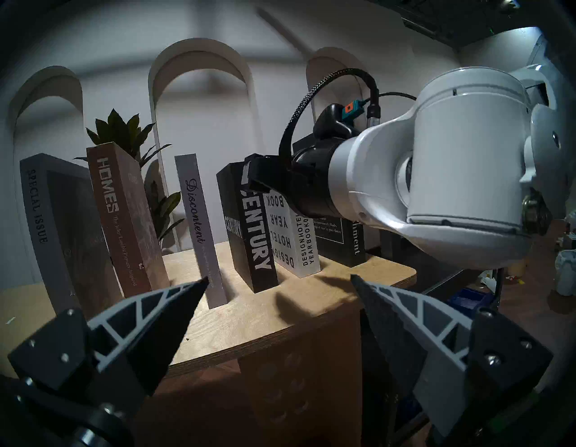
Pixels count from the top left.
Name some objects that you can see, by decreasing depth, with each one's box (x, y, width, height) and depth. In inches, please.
- green potted plant: [86, 109, 99, 133]; 45.7 in
- blue plastic bin: [447, 288, 48, 31]; 29.2 in
- white book: [264, 191, 57, 87]; 15.6 in
- black book: [217, 162, 61, 131]; 14.1 in
- thin gray book: [175, 154, 53, 154]; 12.5 in
- brown book: [87, 143, 83, 154]; 11.3 in

